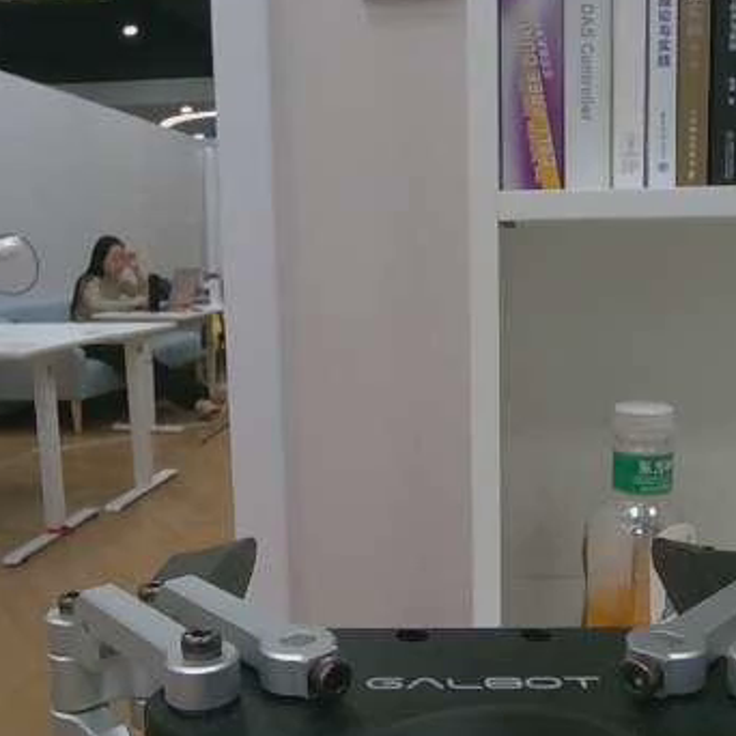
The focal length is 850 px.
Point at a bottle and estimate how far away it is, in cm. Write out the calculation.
Location: (620, 530)
Edges: (601, 509), (670, 524)
Span in pixels = sqrt((670 - 601)**2 + (524 - 509)**2) = 71 px
Real span ~ 4.6 cm
Depth = focal length * real span / span in pixels = 850 * 4.6 / 71 = 55.1 cm
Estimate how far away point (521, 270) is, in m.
0.764
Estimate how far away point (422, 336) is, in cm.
79.2
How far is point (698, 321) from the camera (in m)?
0.750
